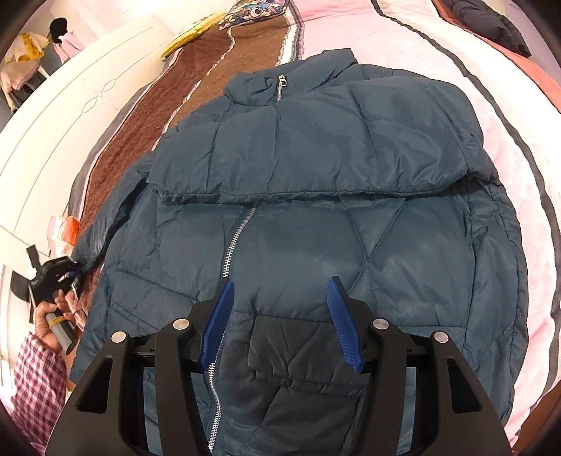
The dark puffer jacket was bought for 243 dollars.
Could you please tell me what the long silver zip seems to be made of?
The zip seems to be made of metal.
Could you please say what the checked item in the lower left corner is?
A shirt sleeve on someone's arm
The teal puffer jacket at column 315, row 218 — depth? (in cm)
17.4 centimetres
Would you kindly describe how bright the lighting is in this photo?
The scene is brightly and fairly evenly lit.
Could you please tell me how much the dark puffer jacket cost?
The dark puffer jacket cost 243 dollars.
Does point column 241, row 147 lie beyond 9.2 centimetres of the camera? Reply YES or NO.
YES
